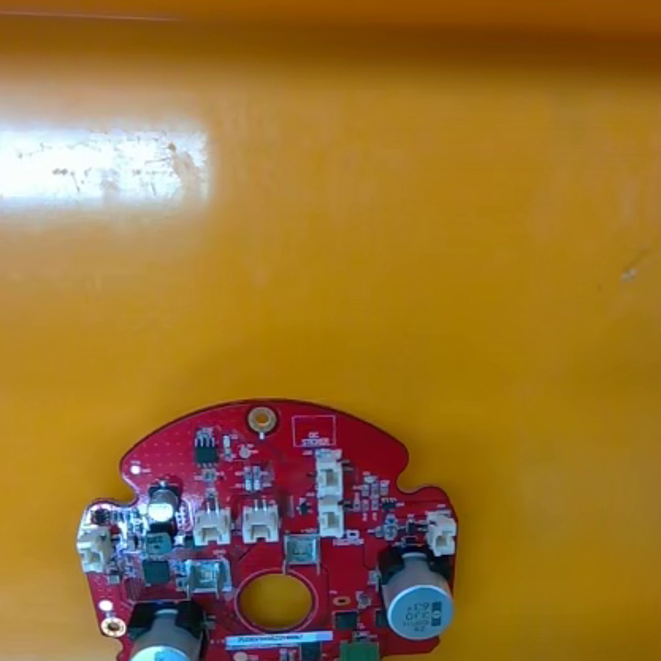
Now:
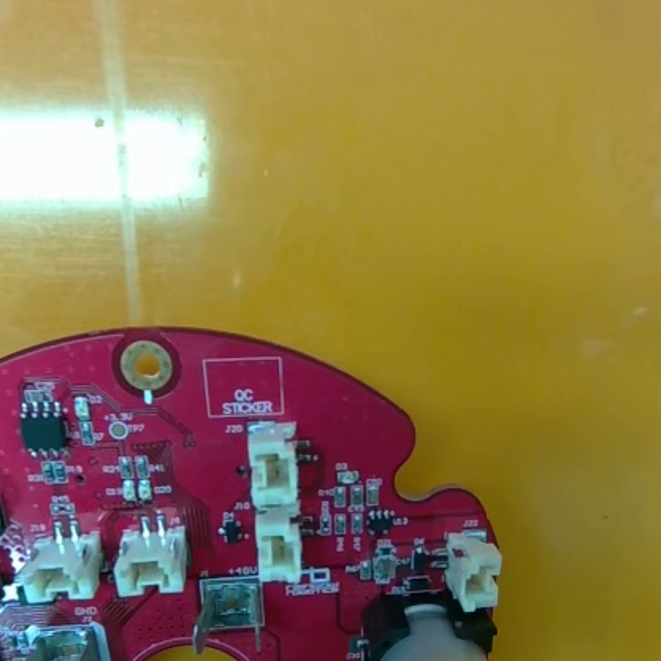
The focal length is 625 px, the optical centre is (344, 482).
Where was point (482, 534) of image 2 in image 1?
[447, 512]
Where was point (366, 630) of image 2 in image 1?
[379, 566]
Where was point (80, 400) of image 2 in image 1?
[225, 437]
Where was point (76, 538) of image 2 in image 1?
[218, 510]
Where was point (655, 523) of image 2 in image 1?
[559, 505]
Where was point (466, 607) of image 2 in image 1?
[436, 554]
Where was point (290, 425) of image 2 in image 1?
[339, 451]
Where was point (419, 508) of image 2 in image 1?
[411, 496]
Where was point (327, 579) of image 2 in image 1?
[357, 536]
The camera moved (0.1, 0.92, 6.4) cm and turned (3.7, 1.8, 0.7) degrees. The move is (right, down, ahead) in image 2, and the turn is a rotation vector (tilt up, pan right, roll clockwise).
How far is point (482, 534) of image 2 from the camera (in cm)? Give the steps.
In image 1: (447, 512)
Lens distortion: small
With the camera's turn undone = (447, 512) rotated by (-3.7, -1.8, -0.7) degrees = (428, 551)
Shift in x = 428 - 482 = -54 px
Pixels from centre = 428 - 344 = 84 px
Depth = (focal length * move right - pixels from centre * move ahead) / shift = (625 * 0.1 - 84 * 6.4) / (-54) = (62.5 - 537.6) / (-54) = -475.1 / (-54) = 8.8 cm
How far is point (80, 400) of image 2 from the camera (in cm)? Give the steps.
In image 1: (225, 437)
Lens distortion: small
With the camera's turn undone = (225, 437) rotated by (-3.7, -1.8, -0.7) degrees = (205, 479)
Shift in x = 205 - 80 = 125 px
Pixels from centre = 205 - 344 = -139 px
Depth = (focal length * move right - pixels from centre * move ahead) / shift = (625 * 0.1 - (-139) * 6.4) / 125 = (62.5 - (-889.6)) / 125 = 952.1 / 125 = 7.6 cm
